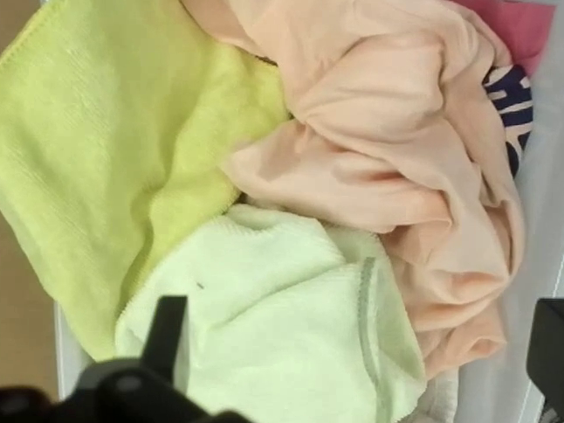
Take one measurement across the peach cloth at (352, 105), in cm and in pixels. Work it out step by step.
Real size ≈ 13.4 cm
Edge pixels: (258, 200), (455, 3)
Size in the image = √((455 - 258)² + (200 - 3)²) = 279 px
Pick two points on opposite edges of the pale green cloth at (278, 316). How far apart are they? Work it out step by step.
Real size ≈ 15.5 cm
Edge pixels: (162, 261), (425, 387)
Size in the image = √((425 - 162)² + (387 - 261)²) = 292 px
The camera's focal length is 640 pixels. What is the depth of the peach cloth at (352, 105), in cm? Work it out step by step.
Distance = focal length · real size / size in the image = 640 · 13.4 / 279 = 30.7 cm
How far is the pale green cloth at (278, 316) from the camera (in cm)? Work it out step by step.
Distance = focal length · real size / size in the image = 640 · 15.5 / 292 = 34.0 cm
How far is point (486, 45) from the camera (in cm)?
33.9
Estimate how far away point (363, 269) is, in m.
0.305
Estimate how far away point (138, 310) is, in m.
0.332
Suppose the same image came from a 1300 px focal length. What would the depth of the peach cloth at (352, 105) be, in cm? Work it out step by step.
Distance = focal length · real size / size in the image = 1300 · 13.4 / 279 = 62.4 cm
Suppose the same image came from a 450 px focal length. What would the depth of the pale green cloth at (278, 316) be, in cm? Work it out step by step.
Distance = focal length · real size / size in the image = 450 · 15.5 / 292 = 23.9 cm
